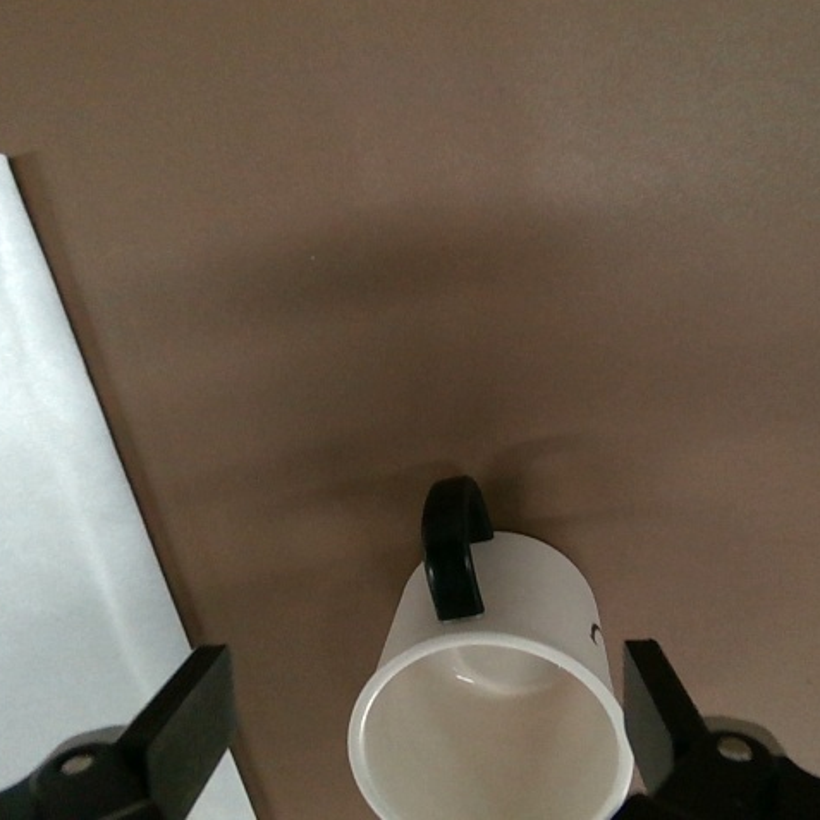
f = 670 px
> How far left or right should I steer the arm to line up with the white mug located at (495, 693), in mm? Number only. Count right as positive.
+22
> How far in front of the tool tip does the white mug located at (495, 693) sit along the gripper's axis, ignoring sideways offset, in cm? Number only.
14
